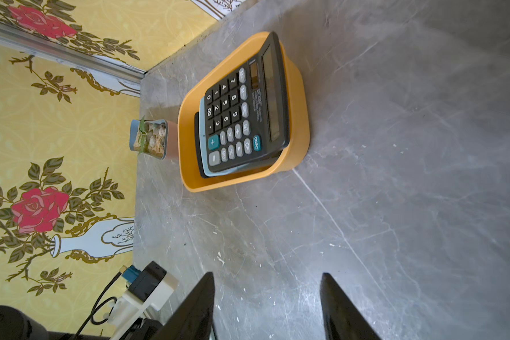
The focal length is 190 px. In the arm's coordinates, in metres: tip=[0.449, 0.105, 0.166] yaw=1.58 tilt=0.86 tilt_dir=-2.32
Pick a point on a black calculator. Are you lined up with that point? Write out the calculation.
Black calculator: pixel (245, 117)
Going straight down, the gripper lands at: (358, 231)
Error right in the picture: about -0.106 m
Error up in the picture: about 0.126 m
Picture right, in the arm's axes = (cos(yaw), sin(yaw)) = (cos(1.58), sin(1.58)) = (-0.009, 1.000)
Picture up, in the arm's axes = (-sin(yaw), cos(yaw)) = (-1.000, -0.009)
Move = error right * picture right + error up * picture up = -0.106 * (-0.009, 1.000) + 0.126 * (-1.000, -0.009) = (-0.125, -0.107) m
New position = tip + move = (0.449, 0.105) + (-0.125, -0.107) = (0.324, -0.002) m
Length of the move = sqrt((-0.125)^2 + (-0.107)^2) = 0.165 m
Lined up (within 0.02 m)? 0.165 >= 0.02, so no
